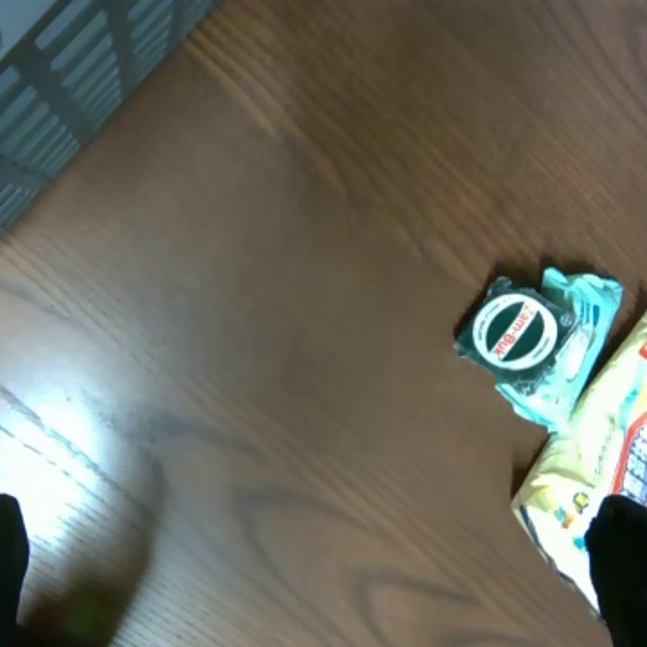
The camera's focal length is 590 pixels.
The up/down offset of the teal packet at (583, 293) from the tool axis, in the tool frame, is 9.3 centimetres down.
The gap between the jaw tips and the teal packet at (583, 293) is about 38.8 centimetres.
